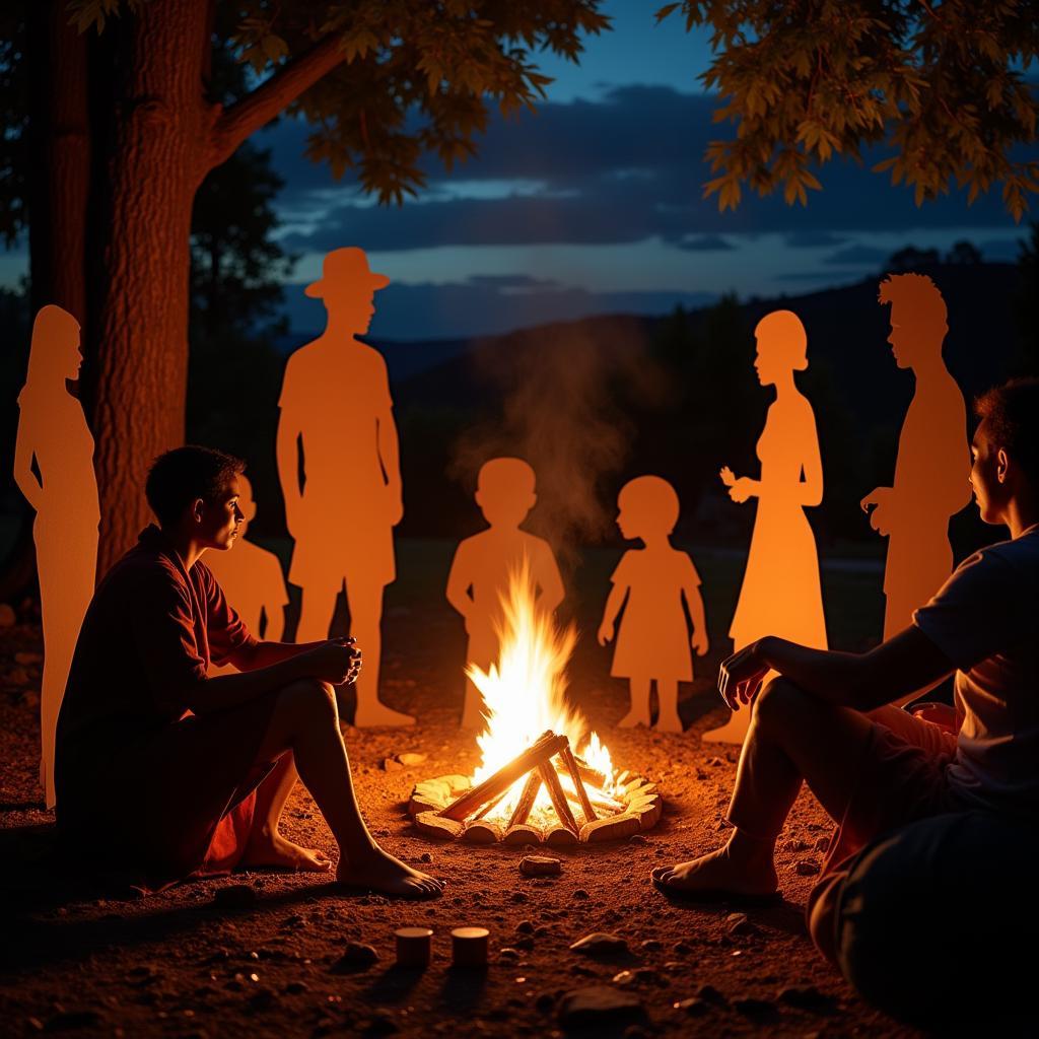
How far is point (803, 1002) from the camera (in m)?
3.64
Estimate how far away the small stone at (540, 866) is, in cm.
514.5
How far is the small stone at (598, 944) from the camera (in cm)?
408.6
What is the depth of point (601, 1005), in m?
3.53
